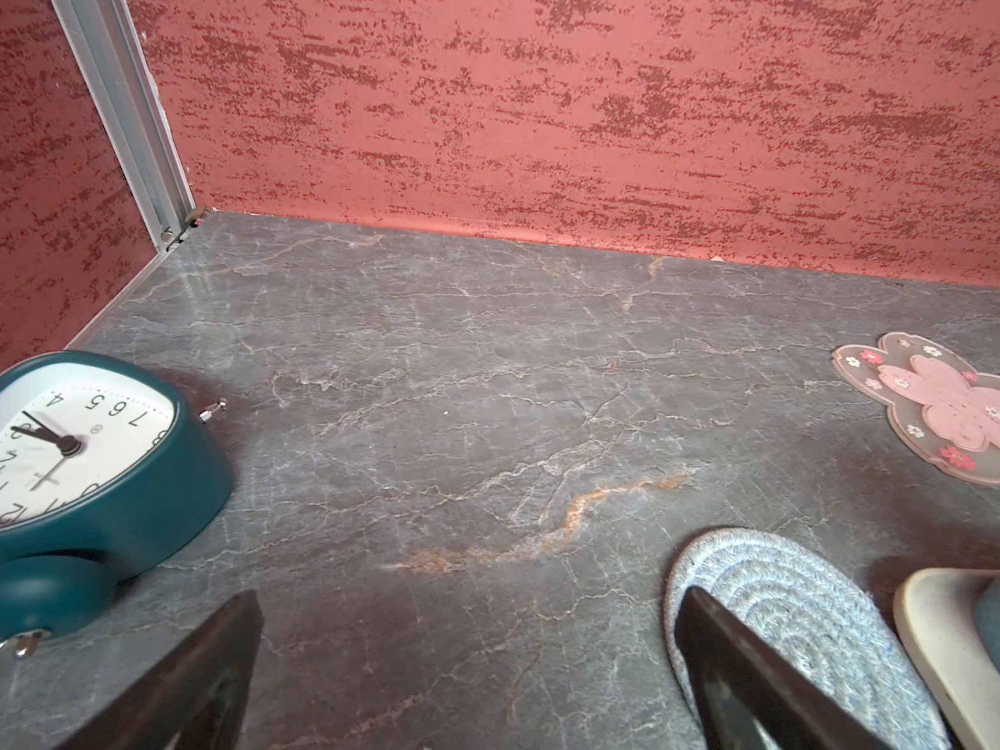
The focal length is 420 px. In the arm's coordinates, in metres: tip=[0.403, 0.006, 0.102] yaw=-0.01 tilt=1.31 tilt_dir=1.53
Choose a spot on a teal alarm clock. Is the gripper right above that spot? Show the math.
Teal alarm clock: at (55, 448)
Where the gripper would land: (445, 713)
Offset right in the image ≈ -0.155 m
Offset up in the image ≈ 0.065 m
Image right, in the arm's axes = (cos(yaw), sin(yaw)) = (cos(-0.01), sin(-0.01)) = (1.000, -0.010)
Image up, in the arm's axes = (-sin(yaw), cos(yaw)) = (0.010, 1.000)
Move = offset right × image right + offset up × image up = -0.155 × (1.000, -0.010) + 0.065 × (0.010, 1.000) = (-0.154, 0.067) m
Target = tip + move = (0.403, 0.006) + (-0.154, 0.067) = (0.249, 0.073) m
Distance to move = √((-0.154)² + 0.067²) = 0.168 m
Lined up (within 0.02 m)? 0.168 ≥ 0.02, so no
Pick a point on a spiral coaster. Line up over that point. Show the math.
Spiral coaster: at (795, 623)
Where the gripper would land: (445, 713)
Offset right in the image ≈ 0.154 m
Offset up in the image ≈ 0.032 m
Image right, in the arm's axes = (cos(yaw), sin(yaw)) = (cos(-0.01), sin(-0.01)) = (1.000, -0.010)
Image up, in the arm's axes = (-sin(yaw), cos(yaw)) = (0.010, 1.000)
Move = offset right × image right + offset up × image up = 0.154 × (1.000, -0.010) + 0.032 × (0.010, 1.000) = (0.154, 0.030) m
Target = tip + move = (0.403, 0.006) + (0.154, 0.030) = (0.557, 0.036) m
Distance to move = √(0.154² + 0.030²) = 0.157 m
Lined up before the move (within 0.02 m)? 0.157 ≥ 0.02, so no
